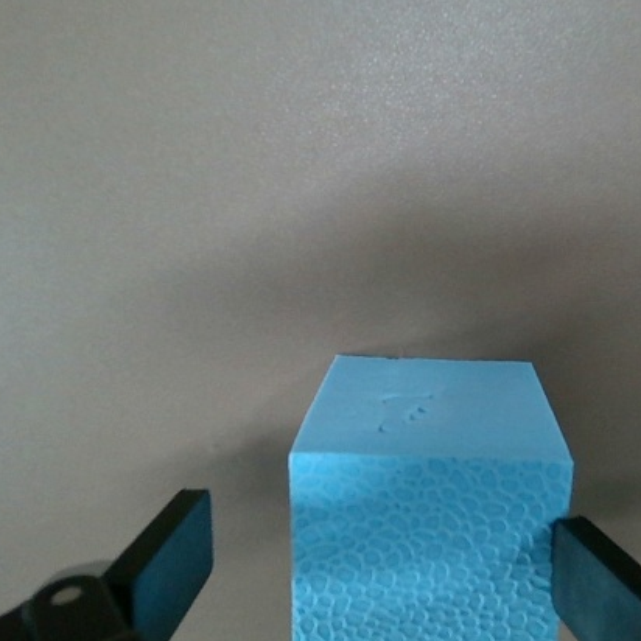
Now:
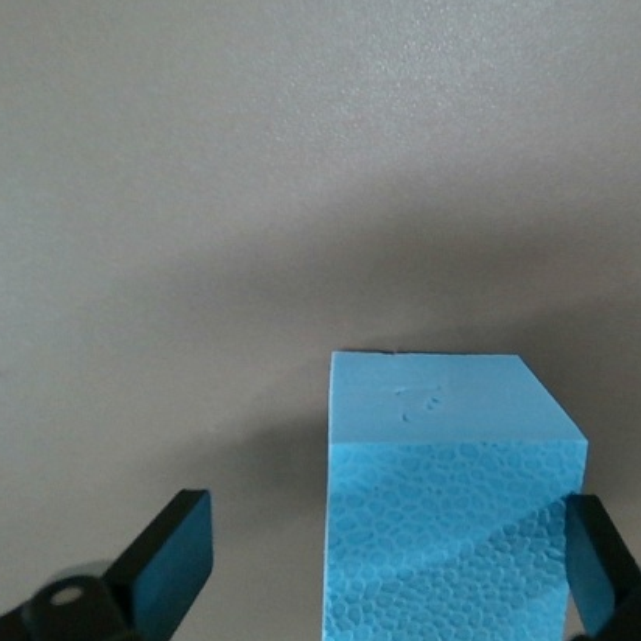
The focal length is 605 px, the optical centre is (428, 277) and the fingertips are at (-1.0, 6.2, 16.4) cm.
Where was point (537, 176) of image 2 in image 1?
[544, 169]
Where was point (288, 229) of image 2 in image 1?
[281, 235]
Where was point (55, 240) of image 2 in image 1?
[40, 256]
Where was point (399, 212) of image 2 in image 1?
[398, 212]
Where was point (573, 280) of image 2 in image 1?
[587, 279]
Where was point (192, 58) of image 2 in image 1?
[173, 58]
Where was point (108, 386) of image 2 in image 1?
[101, 405]
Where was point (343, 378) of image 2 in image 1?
[334, 384]
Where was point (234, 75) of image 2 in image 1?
[218, 75]
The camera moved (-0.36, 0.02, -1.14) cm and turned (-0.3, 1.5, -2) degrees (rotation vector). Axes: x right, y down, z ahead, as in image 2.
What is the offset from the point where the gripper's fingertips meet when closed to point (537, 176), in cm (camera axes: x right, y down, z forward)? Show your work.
In image 1: (544, 169)
Lens distortion: small
With the camera's turn undone = (544, 169) rotated by (0.3, -1.5, 2) degrees = (531, 170)
Parallax in x = 531 - 537 = -6 px, too small to triangulate
Depth ≈ 17.9 cm
Right of the camera = (x - centre x) · depth / focal length = (537 - 428) · 17.9 / 605 = 3.2 cm
Down from the camera = (y - centre y) · depth / focal length = (176 - 277) · 17.9 / 605 = -3.0 cm
From the fingertips = (right, down, depth) - fingertips = (3.2, -3.0, 17.9) - (-1.0, 6.2, 16.4) = (4.2, -9.2, 1.5) cm
Is that point where the fingertips would close? no
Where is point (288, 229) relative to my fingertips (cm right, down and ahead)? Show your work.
In image 1: (281, 235)
Lens distortion: small
With the camera's turn undone = (281, 235) rotated by (0.3, -1.5, 2) degrees = (266, 226)
Parallax in x = 266 - 288 = -22 px
Pixels from centre = 266 - 428 = -162 px
Depth = (focal length · move right - pixels from centre · move ahead) / parallax = (605 · (-0.36) - (-162) · (-1.14)) / (-22) = (-217.8 - 184.68) / (-22) = -402.48 / (-22) = 18.3 cm
Right of the camera = (x - centre x) · depth / focal length = (288 - 428) · 18.3 / 605 = -4.2 cm
Down from the camera = (y - centre y) · depth / focal length = (229 - 277) · 18.3 / 605 = -1.5 cm
From the fingertips = (right, down, depth) - fingertips = (-4.2, -1.5, 18.3) - (-1.0, 6.2, 16.4) = (-3.2, -7.7, 1.9) cm
Is that point where the fingertips would close? no
